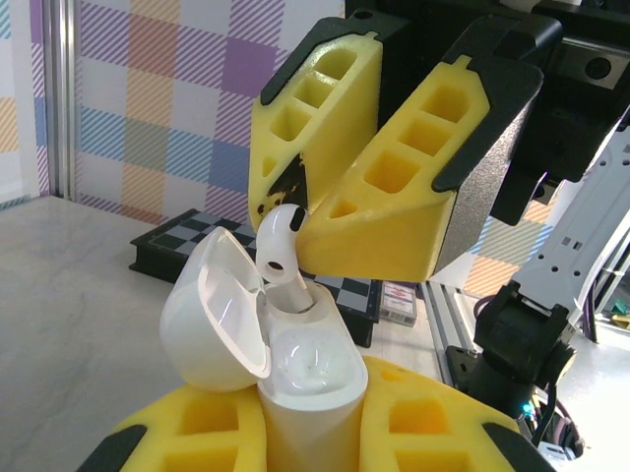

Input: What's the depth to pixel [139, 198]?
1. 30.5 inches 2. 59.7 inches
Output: 1
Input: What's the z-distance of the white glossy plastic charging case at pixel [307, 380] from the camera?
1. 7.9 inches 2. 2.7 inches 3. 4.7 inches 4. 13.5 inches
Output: 2
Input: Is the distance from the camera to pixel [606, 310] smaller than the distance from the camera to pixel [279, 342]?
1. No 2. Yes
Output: 1
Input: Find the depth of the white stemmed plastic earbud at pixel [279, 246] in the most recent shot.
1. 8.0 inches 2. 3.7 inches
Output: 2
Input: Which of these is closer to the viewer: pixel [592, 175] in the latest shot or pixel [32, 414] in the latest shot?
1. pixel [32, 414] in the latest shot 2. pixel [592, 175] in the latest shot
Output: 1
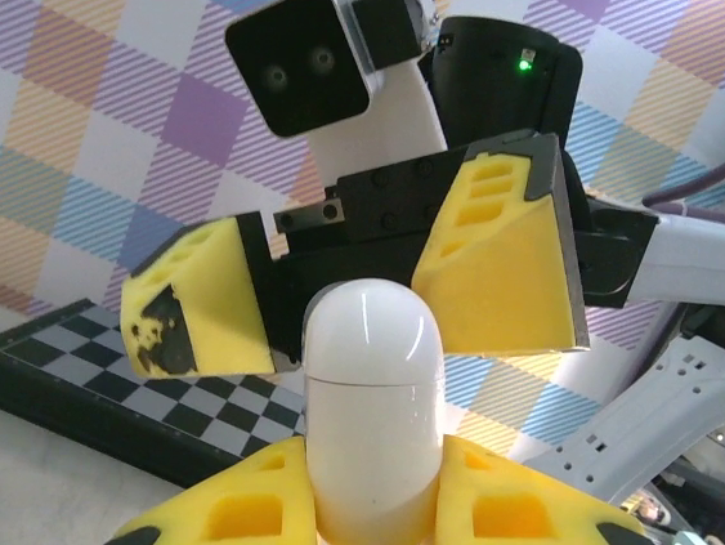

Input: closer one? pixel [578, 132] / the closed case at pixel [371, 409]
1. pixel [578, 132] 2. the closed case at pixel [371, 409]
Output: 2
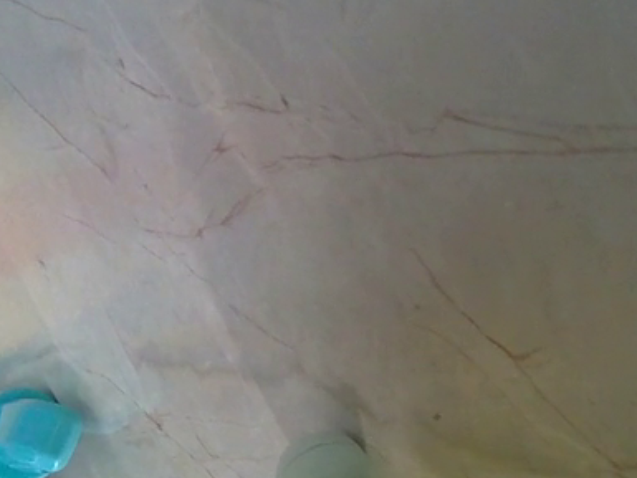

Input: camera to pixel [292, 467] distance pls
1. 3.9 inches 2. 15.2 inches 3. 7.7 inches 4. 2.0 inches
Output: 1
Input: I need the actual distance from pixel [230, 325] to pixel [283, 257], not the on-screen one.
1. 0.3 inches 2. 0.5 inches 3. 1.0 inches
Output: 3
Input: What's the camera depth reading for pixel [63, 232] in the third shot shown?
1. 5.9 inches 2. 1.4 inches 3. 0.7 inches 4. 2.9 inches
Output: 1
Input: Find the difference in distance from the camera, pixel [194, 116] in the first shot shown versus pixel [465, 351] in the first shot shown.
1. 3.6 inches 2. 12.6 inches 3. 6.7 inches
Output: 3
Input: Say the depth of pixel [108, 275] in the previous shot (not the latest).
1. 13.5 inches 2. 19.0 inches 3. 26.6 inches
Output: 3
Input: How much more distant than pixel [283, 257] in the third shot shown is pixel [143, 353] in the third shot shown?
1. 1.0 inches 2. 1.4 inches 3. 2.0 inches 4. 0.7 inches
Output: 3
